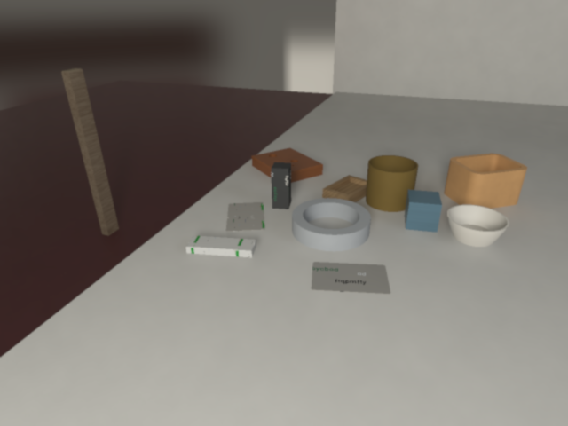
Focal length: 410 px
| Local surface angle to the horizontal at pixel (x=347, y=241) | 90° |
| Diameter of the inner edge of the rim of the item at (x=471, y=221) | 70 millimeters |
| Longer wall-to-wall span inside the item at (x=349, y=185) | 60 millimeters |
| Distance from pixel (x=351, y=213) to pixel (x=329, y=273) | 131 millimeters |
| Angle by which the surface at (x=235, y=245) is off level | 1° |
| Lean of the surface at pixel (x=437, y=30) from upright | 0° |
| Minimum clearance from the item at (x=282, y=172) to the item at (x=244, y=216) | 13 millimeters |
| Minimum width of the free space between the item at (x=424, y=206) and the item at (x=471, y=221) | 8 millimeters |
